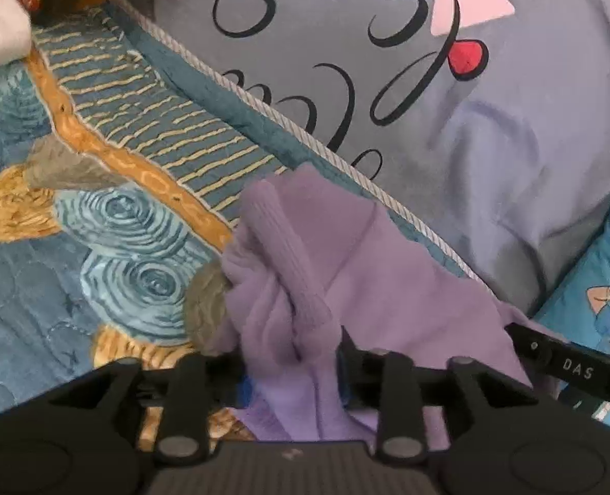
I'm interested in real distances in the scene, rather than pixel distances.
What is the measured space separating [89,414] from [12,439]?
0.02 m

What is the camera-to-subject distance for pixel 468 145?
34.9cm

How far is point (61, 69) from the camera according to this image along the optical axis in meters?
0.24

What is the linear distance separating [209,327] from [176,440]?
0.13 metres

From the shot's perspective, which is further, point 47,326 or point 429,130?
point 429,130

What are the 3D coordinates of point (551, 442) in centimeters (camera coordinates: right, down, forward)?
(4.6, 3.6, 5.4)

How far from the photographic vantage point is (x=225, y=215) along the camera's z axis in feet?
0.81

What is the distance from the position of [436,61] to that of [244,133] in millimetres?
197

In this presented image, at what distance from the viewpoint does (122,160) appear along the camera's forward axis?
0.23 metres

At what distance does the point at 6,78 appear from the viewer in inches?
7.51

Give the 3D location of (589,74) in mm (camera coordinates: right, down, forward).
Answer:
(304, -181, 294)

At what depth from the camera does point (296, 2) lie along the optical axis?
1.043 feet

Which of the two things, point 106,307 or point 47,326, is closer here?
point 47,326

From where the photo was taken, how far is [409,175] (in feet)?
1.21

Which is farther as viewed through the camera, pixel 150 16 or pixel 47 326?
pixel 150 16

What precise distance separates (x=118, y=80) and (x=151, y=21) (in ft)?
0.34

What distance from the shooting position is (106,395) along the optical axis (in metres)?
0.07
